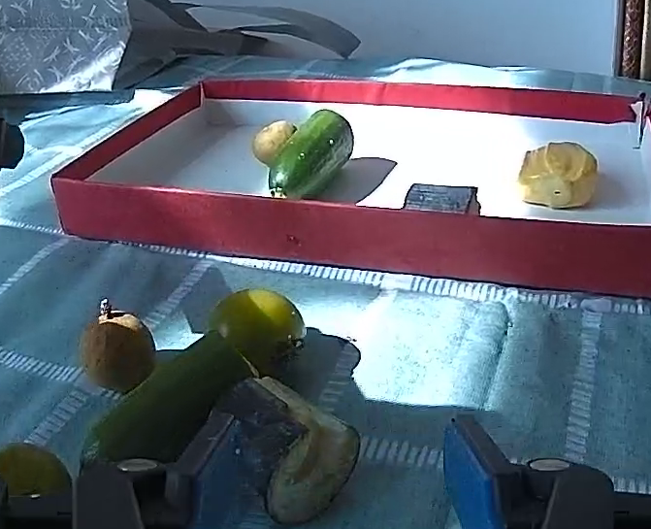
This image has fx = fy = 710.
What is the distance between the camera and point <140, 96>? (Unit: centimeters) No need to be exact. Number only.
59
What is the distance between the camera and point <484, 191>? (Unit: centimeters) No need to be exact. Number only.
39
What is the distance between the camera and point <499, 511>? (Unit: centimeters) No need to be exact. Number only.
9
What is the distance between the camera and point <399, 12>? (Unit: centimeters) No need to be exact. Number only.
79
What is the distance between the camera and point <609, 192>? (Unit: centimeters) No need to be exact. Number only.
38
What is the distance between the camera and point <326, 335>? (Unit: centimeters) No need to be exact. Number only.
29
